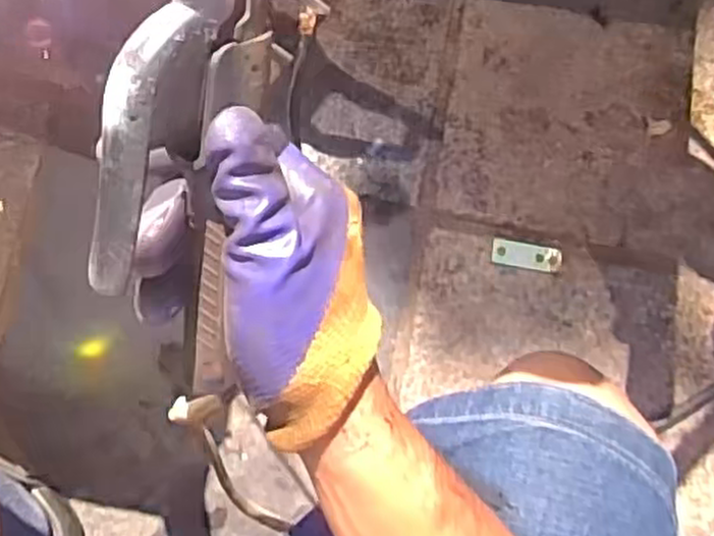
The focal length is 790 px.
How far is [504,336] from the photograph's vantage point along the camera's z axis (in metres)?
0.838

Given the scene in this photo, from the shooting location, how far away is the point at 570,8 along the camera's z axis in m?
0.858

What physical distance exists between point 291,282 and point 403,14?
2.046ft

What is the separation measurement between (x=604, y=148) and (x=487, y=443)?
493 millimetres

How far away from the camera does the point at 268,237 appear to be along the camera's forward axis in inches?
11.78

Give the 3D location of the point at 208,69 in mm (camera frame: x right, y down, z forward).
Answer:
(-54, -72, 274)

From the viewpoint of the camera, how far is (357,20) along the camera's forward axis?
84.8cm

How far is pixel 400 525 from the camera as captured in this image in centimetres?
34.8

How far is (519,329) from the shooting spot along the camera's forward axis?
838 millimetres

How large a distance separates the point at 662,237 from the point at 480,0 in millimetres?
322

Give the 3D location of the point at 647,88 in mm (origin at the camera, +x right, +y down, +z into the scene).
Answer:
(319, -202, 868)

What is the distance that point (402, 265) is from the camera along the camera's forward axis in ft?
2.750

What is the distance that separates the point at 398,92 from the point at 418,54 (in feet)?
0.162

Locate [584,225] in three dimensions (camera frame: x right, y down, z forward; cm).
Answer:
(23.9, -5.0, 85.3)

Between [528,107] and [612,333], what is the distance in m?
0.252

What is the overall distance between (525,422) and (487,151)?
0.437 meters

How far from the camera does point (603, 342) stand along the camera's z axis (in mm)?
841

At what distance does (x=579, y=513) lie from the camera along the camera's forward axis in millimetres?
456
